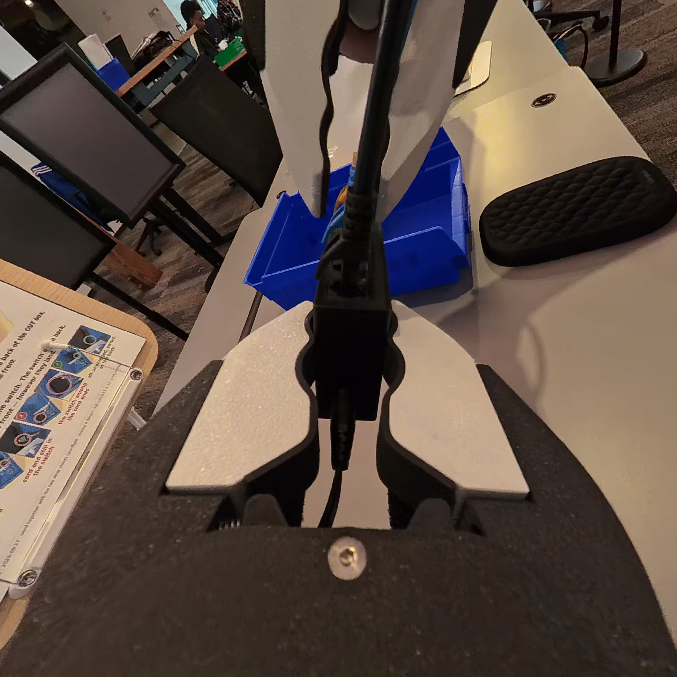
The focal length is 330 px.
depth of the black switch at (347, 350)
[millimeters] 106
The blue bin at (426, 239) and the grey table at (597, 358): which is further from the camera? blue bin
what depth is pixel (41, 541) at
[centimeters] 30.8
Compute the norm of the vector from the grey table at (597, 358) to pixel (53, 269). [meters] 1.186
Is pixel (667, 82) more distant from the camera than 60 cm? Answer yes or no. yes
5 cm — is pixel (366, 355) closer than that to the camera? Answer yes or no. no
